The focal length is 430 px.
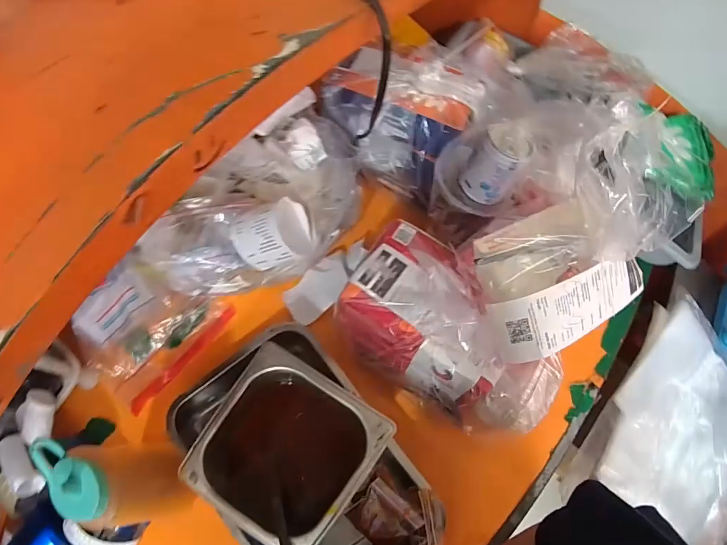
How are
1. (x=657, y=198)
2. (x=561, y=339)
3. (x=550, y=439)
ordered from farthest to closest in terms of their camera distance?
(x=550, y=439)
(x=561, y=339)
(x=657, y=198)

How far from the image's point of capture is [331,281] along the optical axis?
20.96 inches

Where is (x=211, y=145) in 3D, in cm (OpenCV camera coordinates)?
(-6.7, -5.9, 17.9)

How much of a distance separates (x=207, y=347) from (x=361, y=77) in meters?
0.383

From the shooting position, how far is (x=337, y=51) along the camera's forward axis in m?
0.210

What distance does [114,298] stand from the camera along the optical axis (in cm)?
46.6

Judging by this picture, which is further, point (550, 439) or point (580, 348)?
point (580, 348)

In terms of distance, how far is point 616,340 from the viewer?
0.546 meters

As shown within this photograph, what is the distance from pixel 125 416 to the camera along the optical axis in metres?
0.485

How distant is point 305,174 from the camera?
0.445m

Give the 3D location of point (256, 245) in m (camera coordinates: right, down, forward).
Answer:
(-0.089, -0.024, 0.352)

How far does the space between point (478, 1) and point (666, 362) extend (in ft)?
2.341

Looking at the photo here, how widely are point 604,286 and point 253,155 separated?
0.367m

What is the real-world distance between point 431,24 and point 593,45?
32.5 centimetres

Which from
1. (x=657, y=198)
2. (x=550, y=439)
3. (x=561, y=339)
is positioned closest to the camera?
(x=657, y=198)

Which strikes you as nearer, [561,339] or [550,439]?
[561,339]

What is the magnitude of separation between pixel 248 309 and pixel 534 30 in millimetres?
685

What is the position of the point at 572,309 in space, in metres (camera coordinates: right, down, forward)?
(0.183, 0.027, 0.341)

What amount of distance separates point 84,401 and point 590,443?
69.8cm

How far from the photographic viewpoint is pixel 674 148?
542 millimetres

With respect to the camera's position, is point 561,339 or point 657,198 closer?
point 657,198

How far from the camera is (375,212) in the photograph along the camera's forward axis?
0.590m

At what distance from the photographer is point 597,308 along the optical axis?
1.150ft
